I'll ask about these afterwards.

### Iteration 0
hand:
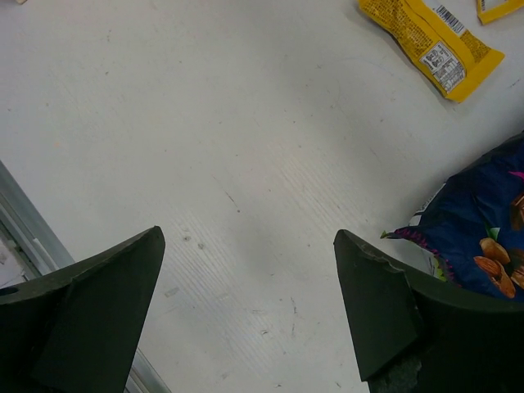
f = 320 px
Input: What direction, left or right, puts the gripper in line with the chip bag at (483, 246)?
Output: Right.

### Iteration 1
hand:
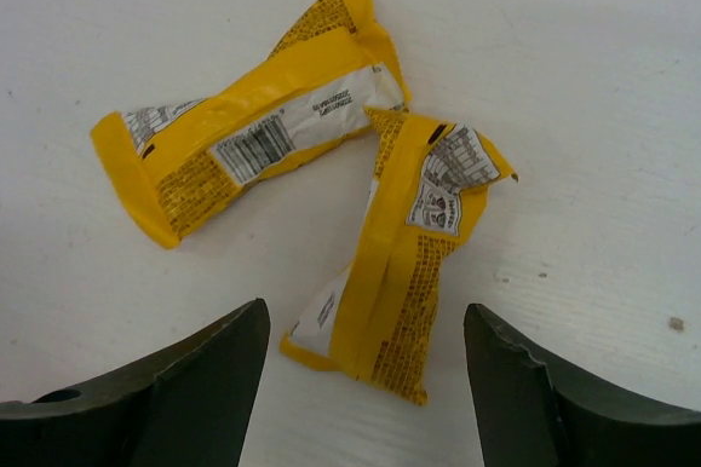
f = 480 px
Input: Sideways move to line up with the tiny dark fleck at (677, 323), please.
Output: 12.3 centimeters right.

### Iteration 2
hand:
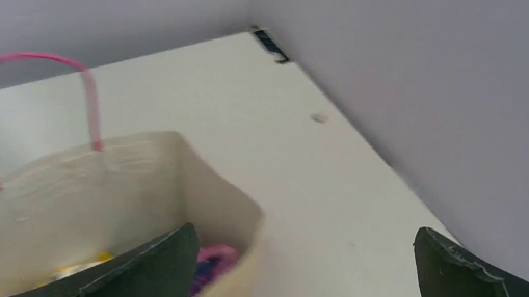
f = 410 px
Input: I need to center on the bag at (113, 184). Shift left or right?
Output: Left.
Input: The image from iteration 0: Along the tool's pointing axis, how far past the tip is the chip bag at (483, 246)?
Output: About 4.1 centimeters.
